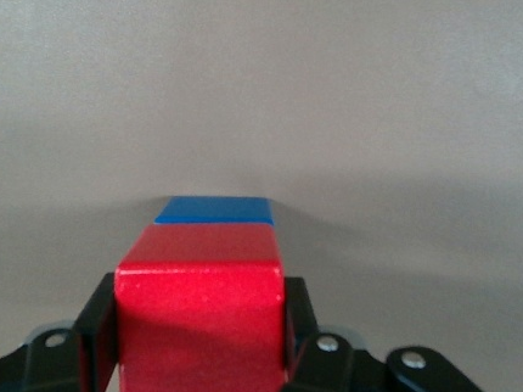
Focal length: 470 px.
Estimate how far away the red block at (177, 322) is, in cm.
13.5
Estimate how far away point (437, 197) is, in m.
0.234
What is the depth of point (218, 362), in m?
0.136
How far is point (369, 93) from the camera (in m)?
0.232
